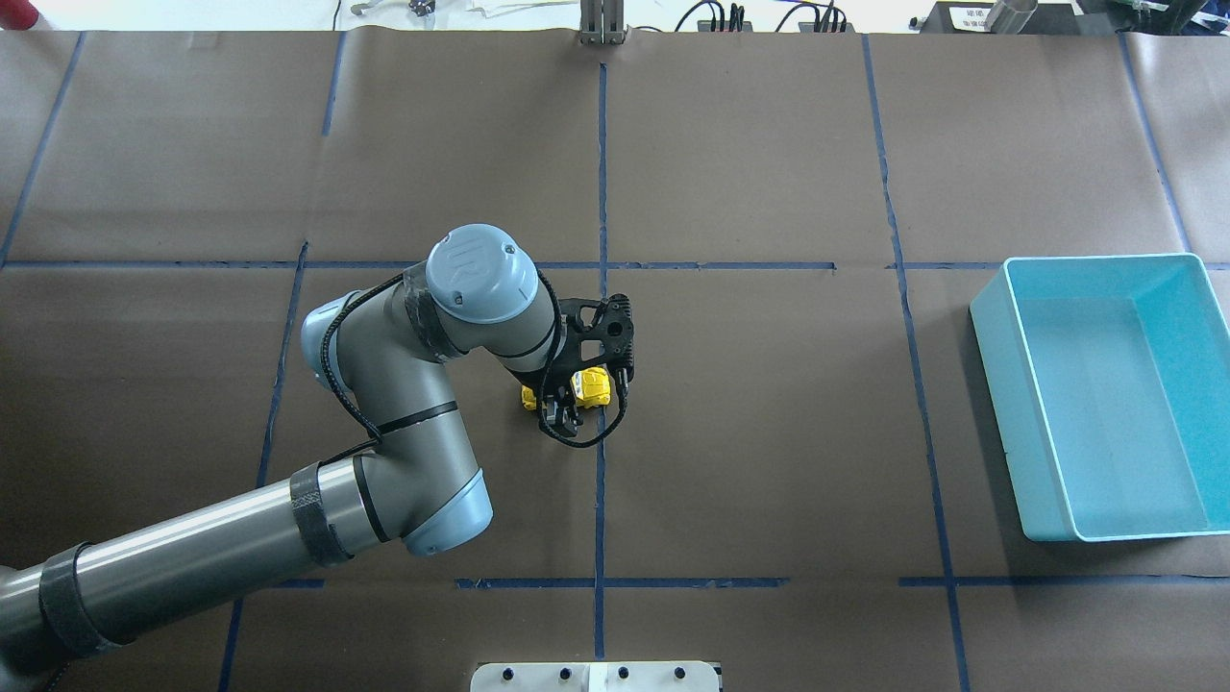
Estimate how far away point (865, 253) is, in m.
0.904
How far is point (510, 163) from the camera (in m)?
0.952
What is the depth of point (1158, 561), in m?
0.769
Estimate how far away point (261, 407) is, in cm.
82.2
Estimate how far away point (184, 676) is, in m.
0.715
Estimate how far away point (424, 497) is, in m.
0.527
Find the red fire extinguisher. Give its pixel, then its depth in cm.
(14, 14), 114.1 cm
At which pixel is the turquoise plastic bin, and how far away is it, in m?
(1108, 376), 0.839 m
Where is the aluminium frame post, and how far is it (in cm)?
(602, 22), 99.0 cm
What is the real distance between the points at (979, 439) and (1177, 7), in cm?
88.6
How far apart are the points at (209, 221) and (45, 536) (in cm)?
42.7
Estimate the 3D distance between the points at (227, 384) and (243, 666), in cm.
32.6
